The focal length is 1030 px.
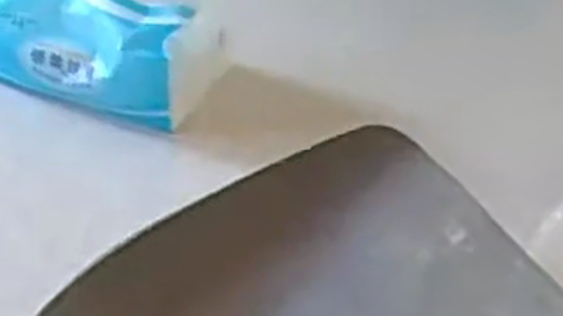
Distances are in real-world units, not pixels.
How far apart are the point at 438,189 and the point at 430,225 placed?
1.8 centimetres

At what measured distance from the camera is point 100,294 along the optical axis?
0.47m

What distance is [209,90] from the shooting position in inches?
25.92

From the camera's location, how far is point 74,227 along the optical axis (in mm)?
575

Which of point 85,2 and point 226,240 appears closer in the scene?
point 226,240

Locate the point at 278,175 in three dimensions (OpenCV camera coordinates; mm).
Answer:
(-1, 8, 491)

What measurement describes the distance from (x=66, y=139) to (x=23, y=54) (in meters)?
0.06

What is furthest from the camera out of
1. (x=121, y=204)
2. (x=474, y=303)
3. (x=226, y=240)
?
(x=121, y=204)

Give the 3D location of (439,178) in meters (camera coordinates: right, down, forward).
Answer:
(0.075, 0.010, 0.481)

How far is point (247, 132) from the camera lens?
63.9 centimetres

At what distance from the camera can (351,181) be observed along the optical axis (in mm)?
489

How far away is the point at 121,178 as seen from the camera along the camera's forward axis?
606mm

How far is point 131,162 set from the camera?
2.021ft

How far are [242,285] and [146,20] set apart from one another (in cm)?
20.5

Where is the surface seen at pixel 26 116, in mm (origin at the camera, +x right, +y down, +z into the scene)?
(-156, -26, 641)

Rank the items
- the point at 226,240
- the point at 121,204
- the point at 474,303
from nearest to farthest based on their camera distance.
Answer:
the point at 474,303
the point at 226,240
the point at 121,204

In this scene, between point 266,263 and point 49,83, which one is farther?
point 49,83

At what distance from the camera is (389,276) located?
0.47 meters

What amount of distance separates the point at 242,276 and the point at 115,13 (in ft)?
0.70

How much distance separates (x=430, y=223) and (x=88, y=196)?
0.21 meters

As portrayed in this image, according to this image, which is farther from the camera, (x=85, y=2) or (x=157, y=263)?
(x=85, y=2)

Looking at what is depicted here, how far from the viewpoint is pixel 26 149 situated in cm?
61.9

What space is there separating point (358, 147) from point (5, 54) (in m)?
0.26
